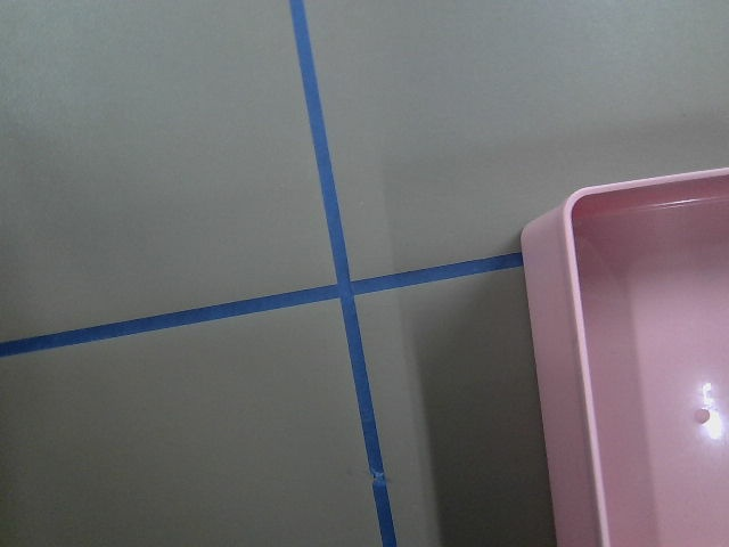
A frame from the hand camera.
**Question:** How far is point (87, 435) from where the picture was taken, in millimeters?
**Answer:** 373 millimeters

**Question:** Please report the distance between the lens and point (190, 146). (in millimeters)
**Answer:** 373 millimeters

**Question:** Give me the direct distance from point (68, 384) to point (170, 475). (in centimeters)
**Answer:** 9.6 centimeters

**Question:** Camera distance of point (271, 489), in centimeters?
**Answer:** 37.6 centimeters

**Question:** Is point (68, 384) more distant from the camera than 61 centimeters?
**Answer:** no

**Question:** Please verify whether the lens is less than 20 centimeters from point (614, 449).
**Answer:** no

